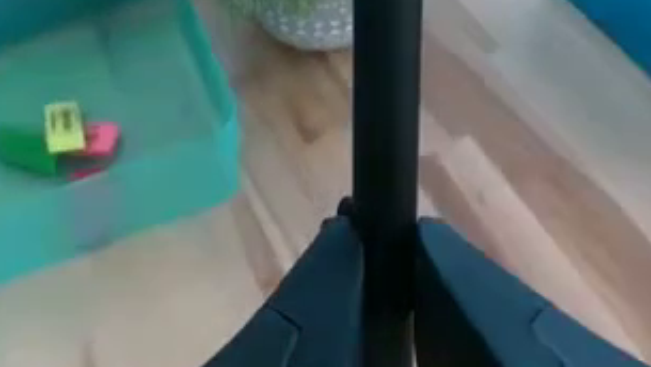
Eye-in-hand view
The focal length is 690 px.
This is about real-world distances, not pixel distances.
### Distance of pixel 558,301 relative to pixel 124,193?
22.1 centimetres.

### Work out whether pixel 630,188 or pixel 107,52 is the more distant one.
Pixel 107,52.

### So how far away from us is pixel 69,1 in this picture?
45.4 centimetres.

### Distance of pixel 114,150 relative to pixel 107,52?
8.3 centimetres.

### Estimate how far pixel 630,188 lies from pixel 69,1 in the physical scene.
36.7 centimetres.

### Give the depth of pixel 558,301 relative to the camera.
34.2 centimetres.

### What's the range from the camera to pixel 566,169?
38.4 centimetres.

### Let me know the depth of pixel 124,193.
34.9 centimetres.

